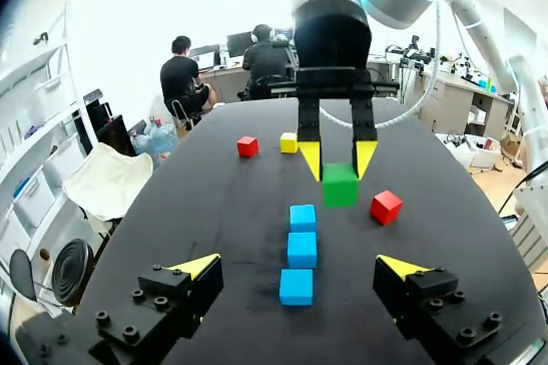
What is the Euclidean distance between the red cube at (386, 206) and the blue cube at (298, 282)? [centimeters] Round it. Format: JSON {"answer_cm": 15}
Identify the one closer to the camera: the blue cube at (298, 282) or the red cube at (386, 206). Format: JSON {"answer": "blue cube"}
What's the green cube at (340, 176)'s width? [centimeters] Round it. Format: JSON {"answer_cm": 3}
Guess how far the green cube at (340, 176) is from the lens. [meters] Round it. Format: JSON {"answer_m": 0.18}
